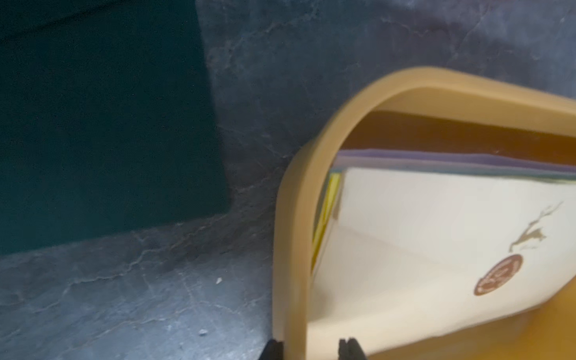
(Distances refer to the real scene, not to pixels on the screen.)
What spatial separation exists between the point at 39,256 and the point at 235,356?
0.299 ft

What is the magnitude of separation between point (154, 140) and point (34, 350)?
0.090m

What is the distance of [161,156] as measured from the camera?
0.118 meters

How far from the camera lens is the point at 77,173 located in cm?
11.0

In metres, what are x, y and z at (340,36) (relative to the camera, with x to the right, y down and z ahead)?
(0.028, -0.069, 0.141)

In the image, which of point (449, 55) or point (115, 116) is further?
point (449, 55)

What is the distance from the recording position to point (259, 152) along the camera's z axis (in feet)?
0.430

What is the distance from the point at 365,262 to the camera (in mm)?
94

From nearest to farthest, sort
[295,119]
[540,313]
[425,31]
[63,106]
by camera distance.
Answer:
[63,106] < [295,119] < [425,31] < [540,313]

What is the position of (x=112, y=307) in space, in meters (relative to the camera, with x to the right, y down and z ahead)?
(-0.073, 0.051, 0.115)

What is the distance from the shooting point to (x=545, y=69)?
0.193 metres

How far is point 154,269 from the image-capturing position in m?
0.119

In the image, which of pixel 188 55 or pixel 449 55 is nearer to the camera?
pixel 188 55

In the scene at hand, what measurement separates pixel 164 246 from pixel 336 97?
0.107 meters

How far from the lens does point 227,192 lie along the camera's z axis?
12.7 cm

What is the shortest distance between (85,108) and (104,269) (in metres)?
0.060

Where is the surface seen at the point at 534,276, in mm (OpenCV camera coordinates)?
(154, 56, 149)

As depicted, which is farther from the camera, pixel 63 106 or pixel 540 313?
pixel 540 313

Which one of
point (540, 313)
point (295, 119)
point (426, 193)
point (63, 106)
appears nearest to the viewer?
point (426, 193)

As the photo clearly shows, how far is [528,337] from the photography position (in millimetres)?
174

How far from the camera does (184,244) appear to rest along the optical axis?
0.402ft

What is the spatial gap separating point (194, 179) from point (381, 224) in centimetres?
8.3

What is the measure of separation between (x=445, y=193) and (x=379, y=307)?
0.057 meters
